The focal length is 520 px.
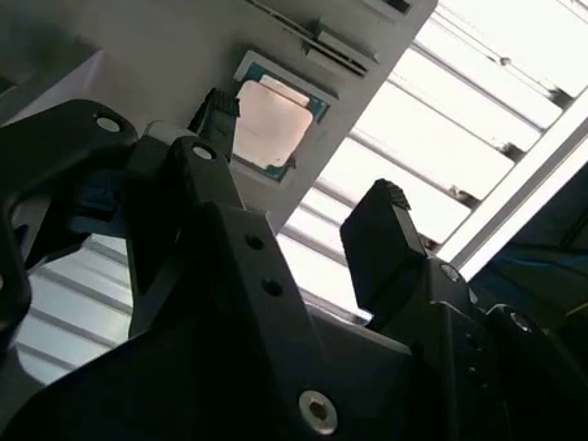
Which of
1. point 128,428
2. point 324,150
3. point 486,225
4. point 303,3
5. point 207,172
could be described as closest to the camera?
point 128,428

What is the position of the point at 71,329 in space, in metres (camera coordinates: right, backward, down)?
(-0.167, -0.382, 0.082)

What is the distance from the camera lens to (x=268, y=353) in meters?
0.07

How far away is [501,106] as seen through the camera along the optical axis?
30.1 cm

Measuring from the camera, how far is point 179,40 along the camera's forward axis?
10.47 inches

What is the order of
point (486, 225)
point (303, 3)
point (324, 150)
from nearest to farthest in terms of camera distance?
point (303, 3), point (324, 150), point (486, 225)

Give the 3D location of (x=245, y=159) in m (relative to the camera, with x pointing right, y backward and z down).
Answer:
(-0.028, -0.292, -0.035)

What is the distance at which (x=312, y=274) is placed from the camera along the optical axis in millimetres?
360

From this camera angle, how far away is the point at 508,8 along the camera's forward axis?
10.68 inches

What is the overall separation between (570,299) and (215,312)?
5.057 ft

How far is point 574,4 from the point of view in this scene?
10.71 inches

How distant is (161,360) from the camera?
7.2 centimetres

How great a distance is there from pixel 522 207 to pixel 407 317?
257 millimetres

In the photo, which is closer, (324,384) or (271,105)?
(324,384)

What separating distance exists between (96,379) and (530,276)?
144.7 centimetres

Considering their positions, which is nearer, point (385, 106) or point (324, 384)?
point (324, 384)

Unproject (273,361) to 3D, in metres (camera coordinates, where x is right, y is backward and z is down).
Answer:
(-0.003, -0.068, 0.018)

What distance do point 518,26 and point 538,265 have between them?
46.89 inches

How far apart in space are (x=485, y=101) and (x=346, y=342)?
250 mm

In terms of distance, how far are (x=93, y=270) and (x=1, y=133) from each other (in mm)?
285

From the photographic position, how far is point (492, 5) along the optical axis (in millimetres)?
270

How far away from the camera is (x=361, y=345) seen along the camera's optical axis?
0.298 ft
